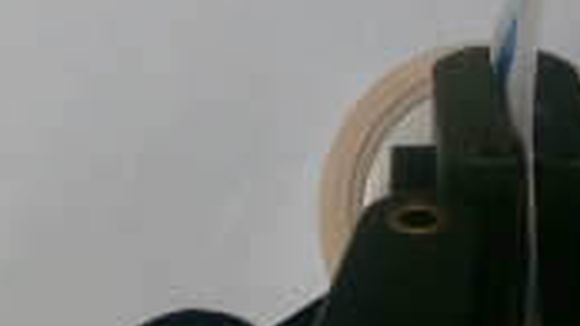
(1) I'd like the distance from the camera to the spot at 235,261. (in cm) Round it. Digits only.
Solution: 25
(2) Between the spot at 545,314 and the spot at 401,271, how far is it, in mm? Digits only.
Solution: 25
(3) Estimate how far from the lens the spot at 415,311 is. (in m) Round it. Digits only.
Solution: 0.06
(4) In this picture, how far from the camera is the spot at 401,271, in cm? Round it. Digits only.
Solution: 7
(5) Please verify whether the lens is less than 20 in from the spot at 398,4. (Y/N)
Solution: Y
